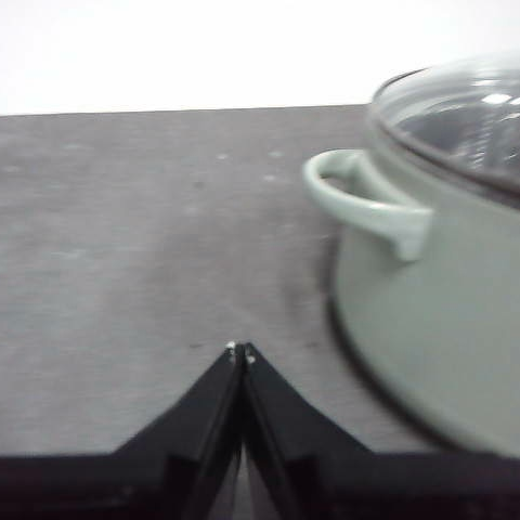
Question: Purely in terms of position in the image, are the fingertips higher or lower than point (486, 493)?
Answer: higher

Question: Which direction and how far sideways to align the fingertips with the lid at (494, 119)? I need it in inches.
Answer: 6.5 inches right

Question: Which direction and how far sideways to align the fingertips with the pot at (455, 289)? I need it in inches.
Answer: 3.4 inches right

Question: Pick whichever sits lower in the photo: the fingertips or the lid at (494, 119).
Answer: the fingertips

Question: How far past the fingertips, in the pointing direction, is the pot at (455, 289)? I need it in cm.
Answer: 6.8 centimeters

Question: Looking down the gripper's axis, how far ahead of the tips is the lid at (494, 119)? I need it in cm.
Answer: 22.2 centimeters

